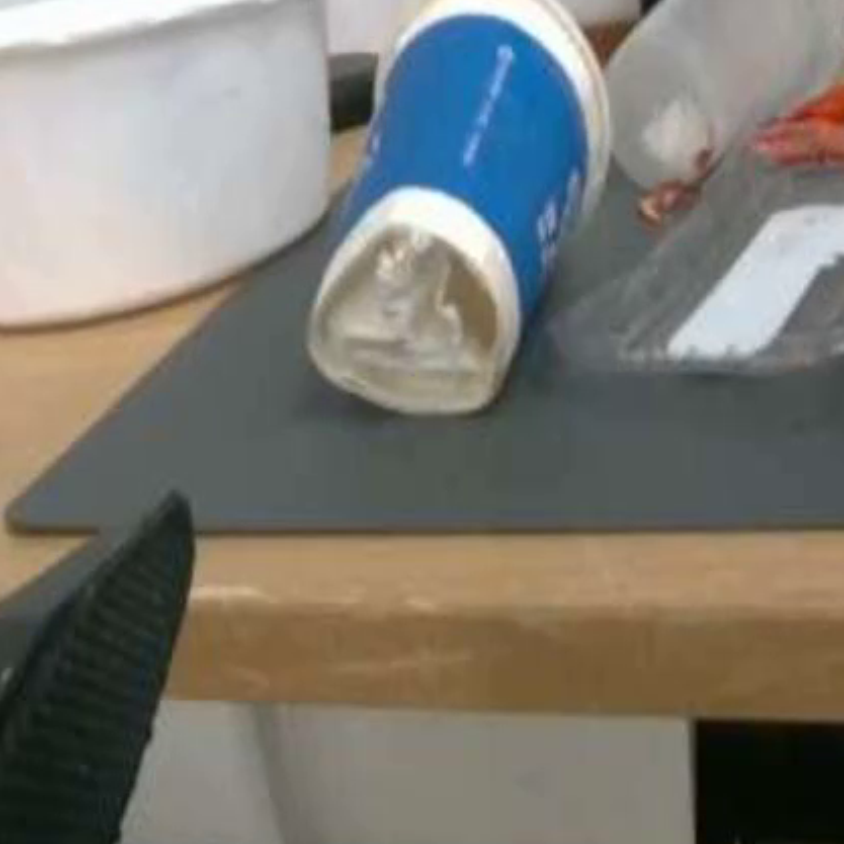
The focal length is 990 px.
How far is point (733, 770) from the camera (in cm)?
121.5
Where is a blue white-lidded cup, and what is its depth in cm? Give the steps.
Pixel: (488, 146)
Endpoints: (363, 162), (573, 228)
Size in pixels = √((573 − 363)² + (228 − 162)²) = 220 px
True size ≈ 7.2 cm
Depth = focal length × true size / size in pixels = 990 × 7.2 / 220 = 32.4 cm
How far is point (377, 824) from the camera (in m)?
1.19
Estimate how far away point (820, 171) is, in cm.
43.2
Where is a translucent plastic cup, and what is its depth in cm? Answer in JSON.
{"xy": [751, 31], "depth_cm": 47.9}
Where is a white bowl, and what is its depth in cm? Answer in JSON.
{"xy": [90, 152], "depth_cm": 39.2}
